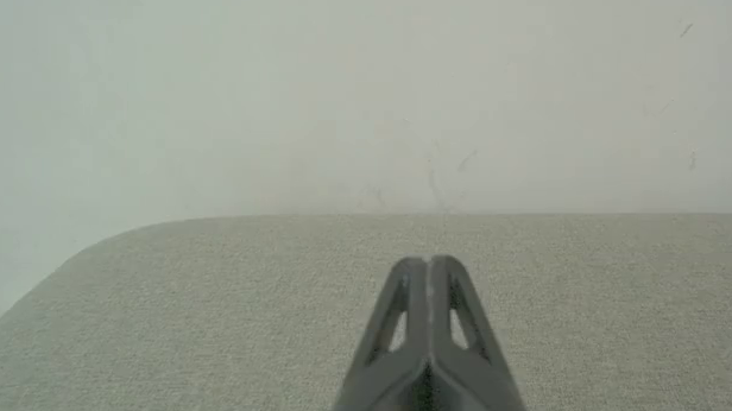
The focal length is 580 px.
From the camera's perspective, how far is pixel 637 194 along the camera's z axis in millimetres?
581

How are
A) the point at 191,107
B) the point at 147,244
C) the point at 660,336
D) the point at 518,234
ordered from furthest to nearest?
the point at 191,107, the point at 147,244, the point at 518,234, the point at 660,336

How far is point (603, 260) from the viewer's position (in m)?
0.37

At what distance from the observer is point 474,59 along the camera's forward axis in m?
0.54

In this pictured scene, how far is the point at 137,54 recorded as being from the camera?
0.60m

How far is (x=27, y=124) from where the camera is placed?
66.6 centimetres

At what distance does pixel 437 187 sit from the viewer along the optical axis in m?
0.62

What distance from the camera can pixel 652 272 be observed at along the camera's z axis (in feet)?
1.15

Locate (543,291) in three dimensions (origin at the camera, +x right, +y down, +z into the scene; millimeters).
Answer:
(108, 54, 350)

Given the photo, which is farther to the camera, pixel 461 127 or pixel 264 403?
pixel 461 127

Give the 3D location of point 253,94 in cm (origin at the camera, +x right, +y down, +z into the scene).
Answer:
(-11.2, -11.1, 60.3)

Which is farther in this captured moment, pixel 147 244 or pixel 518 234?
pixel 147 244

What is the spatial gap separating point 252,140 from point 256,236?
176 millimetres

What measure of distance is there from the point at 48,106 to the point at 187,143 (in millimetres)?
148

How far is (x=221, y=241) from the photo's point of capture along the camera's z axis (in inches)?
19.10

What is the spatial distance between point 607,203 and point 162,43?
0.48m

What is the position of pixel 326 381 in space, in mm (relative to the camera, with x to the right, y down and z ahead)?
(-20, 91, 308)

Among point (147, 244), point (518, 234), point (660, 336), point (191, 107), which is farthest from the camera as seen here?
point (191, 107)

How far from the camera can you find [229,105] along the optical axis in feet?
2.01

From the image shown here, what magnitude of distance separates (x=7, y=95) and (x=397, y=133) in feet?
1.34

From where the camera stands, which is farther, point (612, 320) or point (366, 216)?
point (366, 216)

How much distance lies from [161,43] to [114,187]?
0.624 ft

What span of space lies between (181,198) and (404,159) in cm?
26.1
